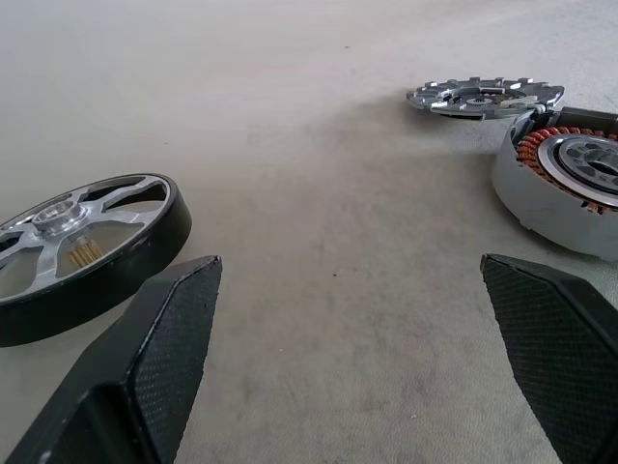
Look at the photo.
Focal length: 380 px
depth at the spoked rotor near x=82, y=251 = 13.5 cm
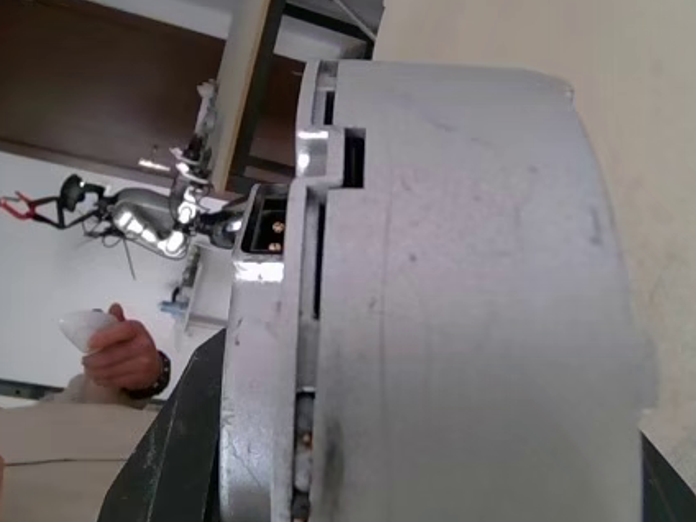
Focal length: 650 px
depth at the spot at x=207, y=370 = 8.0 cm
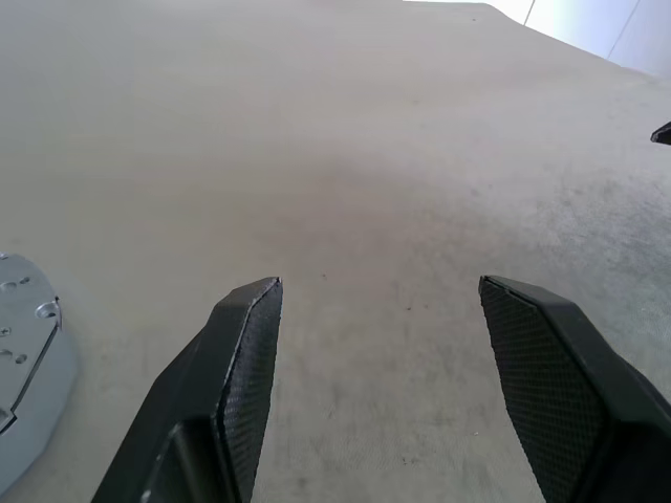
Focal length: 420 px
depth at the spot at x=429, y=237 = 23.3 cm
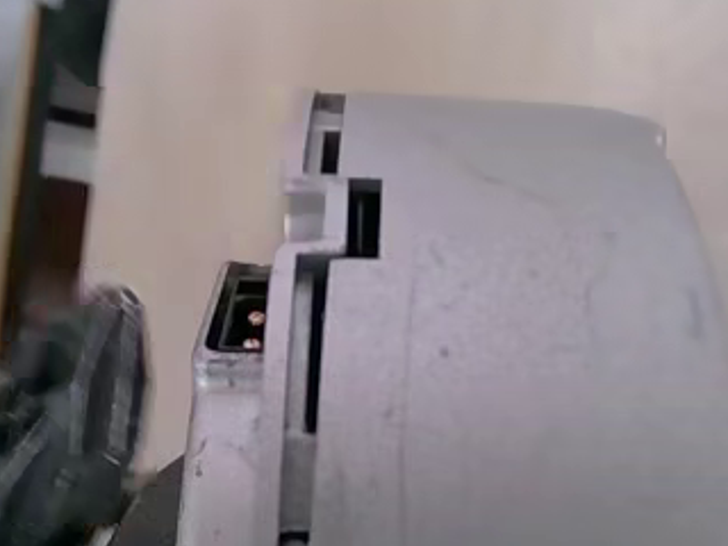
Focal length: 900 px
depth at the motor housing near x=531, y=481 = 5.8 cm
